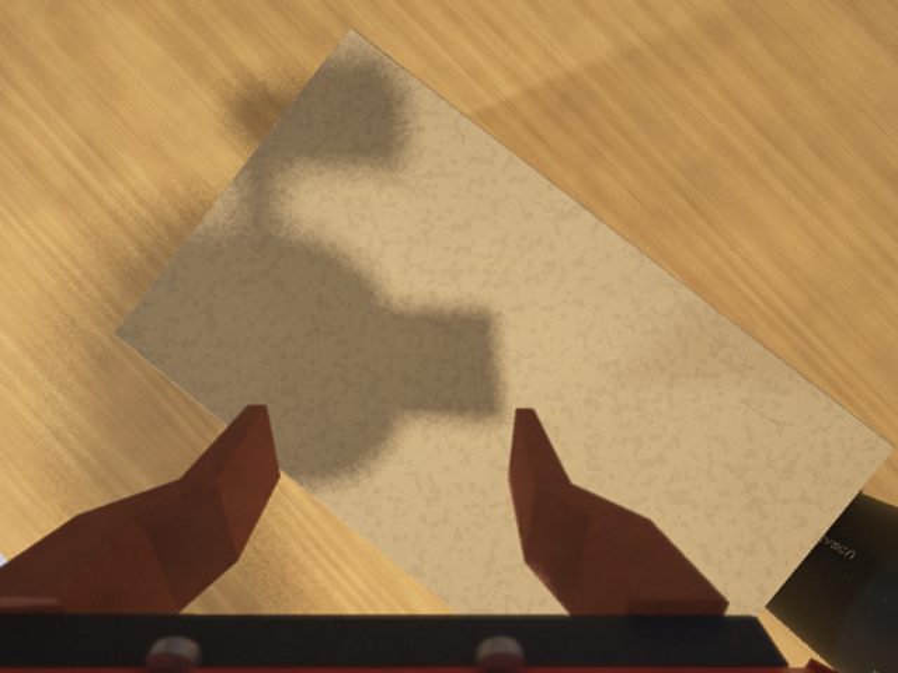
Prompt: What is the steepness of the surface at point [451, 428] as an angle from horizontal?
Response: 0 degrees

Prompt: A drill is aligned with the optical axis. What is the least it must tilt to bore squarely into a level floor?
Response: 2 degrees

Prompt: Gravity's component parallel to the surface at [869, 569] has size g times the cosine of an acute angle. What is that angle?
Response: 0 degrees

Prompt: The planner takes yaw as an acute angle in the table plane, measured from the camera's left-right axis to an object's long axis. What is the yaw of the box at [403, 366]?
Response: 38 degrees

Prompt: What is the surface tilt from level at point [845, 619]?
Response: 90 degrees

